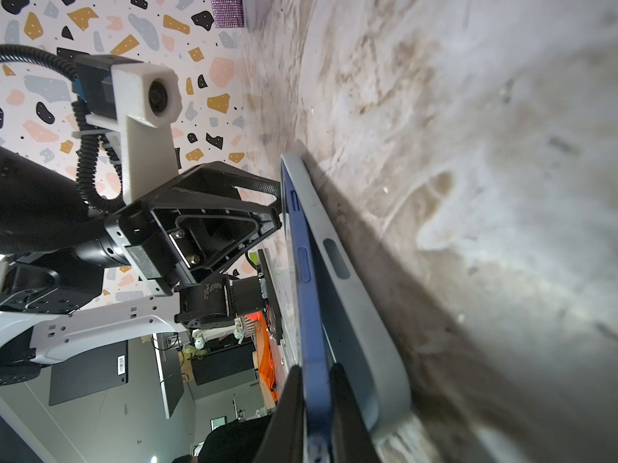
Tell me how far into the scene the spot at x=186, y=194 sits, measured from the camera. I need it in cm. Round it. Return JSON.
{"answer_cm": 18}
Which lies at a shorter distance from the camera: the spot at x=176, y=401 or the spot at x=383, y=72? Return JSON.
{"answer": "spot at x=383, y=72"}
distance from the spot at x=176, y=401 to the spot at x=383, y=72, in cm? Round it. Return JSON.
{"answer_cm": 126}
Which one's further back, the spot at x=360, y=327 or the spot at x=282, y=381? Return JSON.
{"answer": "spot at x=282, y=381"}
